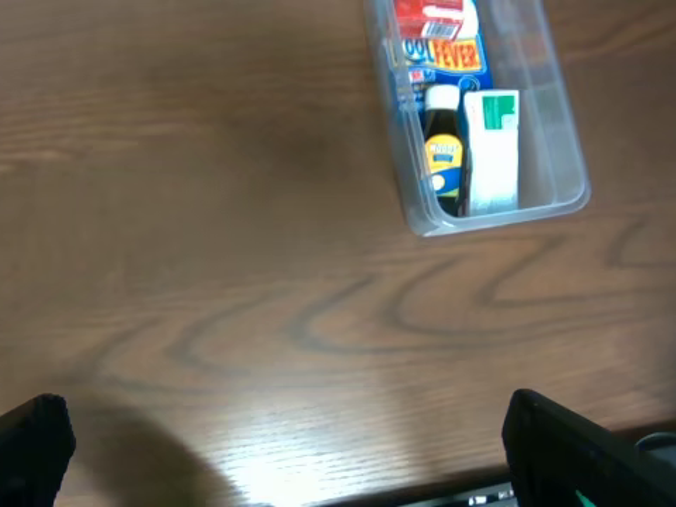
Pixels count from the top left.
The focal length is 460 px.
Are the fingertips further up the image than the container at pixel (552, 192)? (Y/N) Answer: N
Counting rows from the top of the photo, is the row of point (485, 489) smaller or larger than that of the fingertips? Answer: larger
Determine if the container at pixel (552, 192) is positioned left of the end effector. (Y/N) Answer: N
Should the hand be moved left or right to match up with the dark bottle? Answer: right
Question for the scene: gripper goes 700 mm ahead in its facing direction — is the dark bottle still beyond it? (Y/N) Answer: N
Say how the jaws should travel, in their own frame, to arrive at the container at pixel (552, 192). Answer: 255 mm to the right / 61 mm down / 335 mm forward
